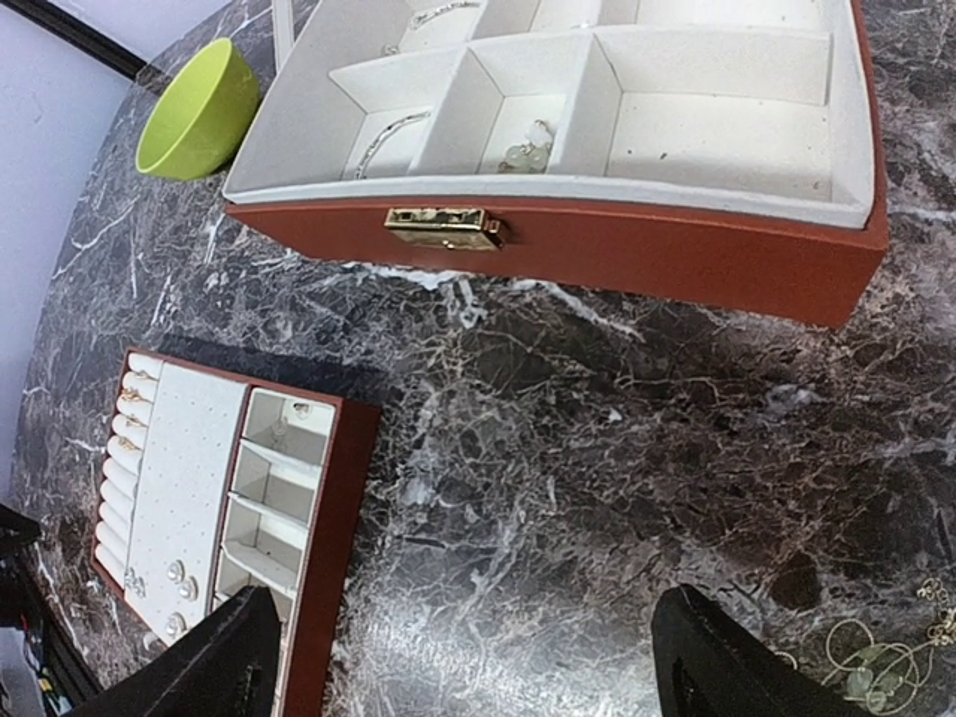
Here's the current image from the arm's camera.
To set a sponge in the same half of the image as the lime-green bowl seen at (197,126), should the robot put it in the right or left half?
left

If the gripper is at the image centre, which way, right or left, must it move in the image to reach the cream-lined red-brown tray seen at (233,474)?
left

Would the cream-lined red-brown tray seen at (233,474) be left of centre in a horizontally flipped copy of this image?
no

